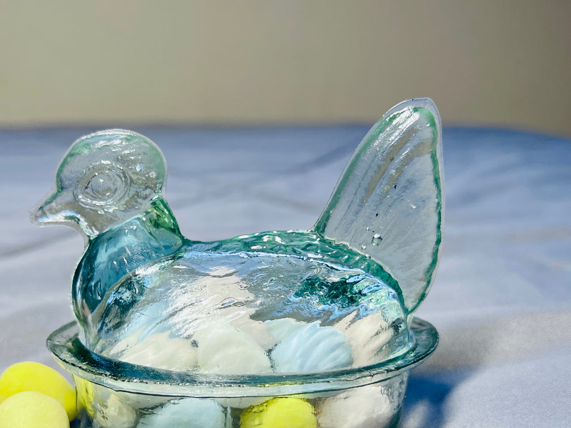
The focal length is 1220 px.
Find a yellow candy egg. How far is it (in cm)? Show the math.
Position in the image: (36, 382)
Edge pixels: (0, 376), (74, 394)
Span in the image = √((74 - 0)² + (394 - 376)²) = 76 px
True span ≈ 2.2 cm
Distance from the camera = focal length · true span / span in the image = 1220 · 2.2 / 76 = 35.3 cm
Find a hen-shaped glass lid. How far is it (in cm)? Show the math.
Position in the image: (255, 272)
Edge pixels: (75, 272), (437, 247)
Span in the image = √((437 - 75)² + (272 - 247)²) = 363 px
True span ≈ 9.8 cm
Distance from the camera = focal length · true span / span in the image = 1220 · 9.8 / 363 = 32.9 cm
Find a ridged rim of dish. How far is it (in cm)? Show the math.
Position in the image: (228, 383)
Edge pixels: (63, 366), (433, 350)
Span in the image = √((433 - 63)² + (366 - 350)²) = 370 px
True span ≈ 9.1 cm
Distance from the camera = focal length · true span / span in the image = 1220 · 9.1 / 370 = 30.0 cm
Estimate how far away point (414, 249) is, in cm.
34.0
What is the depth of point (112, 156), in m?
0.331
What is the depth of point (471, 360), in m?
0.405
